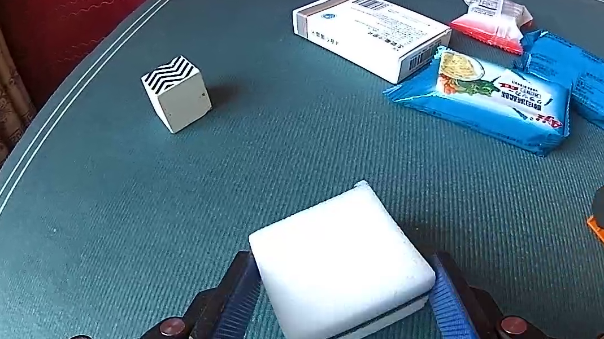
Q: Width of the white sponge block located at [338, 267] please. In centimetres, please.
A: Probably around 4.9 cm.
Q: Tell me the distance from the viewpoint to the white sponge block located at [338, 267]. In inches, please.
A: 4.2 in, roughly.
